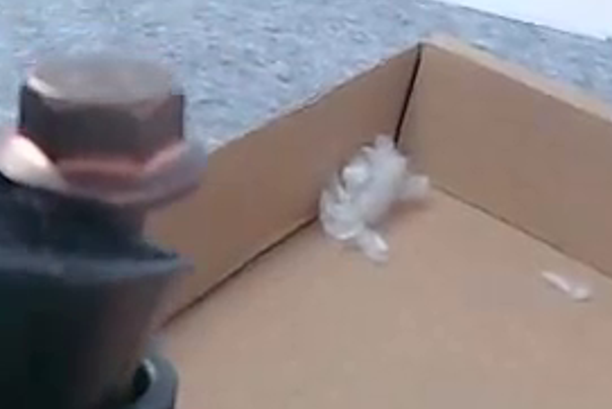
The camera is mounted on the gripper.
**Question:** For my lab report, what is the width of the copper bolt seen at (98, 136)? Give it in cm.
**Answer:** 1.7 centimetres.

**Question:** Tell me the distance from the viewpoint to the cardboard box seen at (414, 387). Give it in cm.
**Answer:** 22.1 centimetres.

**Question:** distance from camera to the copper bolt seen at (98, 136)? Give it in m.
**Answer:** 0.081 metres.

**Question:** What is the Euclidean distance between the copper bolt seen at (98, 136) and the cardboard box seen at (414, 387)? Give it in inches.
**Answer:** 6.2 inches.

